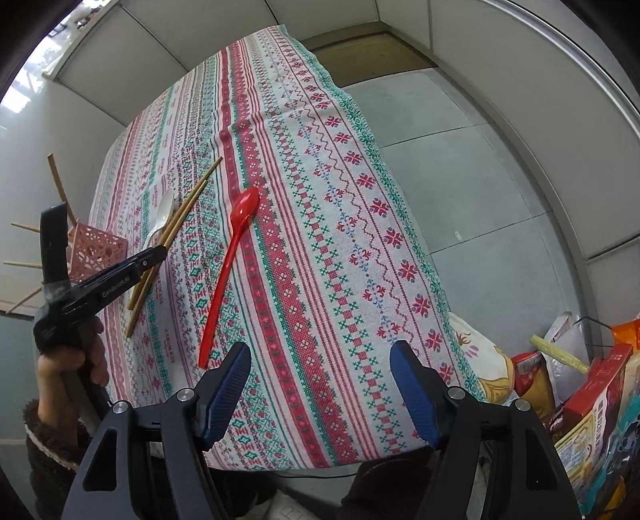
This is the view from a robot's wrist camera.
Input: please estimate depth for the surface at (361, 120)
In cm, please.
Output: 21.8 cm
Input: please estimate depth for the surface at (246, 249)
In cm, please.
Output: 22.7 cm
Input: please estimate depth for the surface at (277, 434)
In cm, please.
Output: 19.1 cm
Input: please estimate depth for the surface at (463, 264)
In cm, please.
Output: 45.4 cm
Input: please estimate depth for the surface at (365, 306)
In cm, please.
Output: 18.8 cm
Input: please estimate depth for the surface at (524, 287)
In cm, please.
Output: 40.4 cm
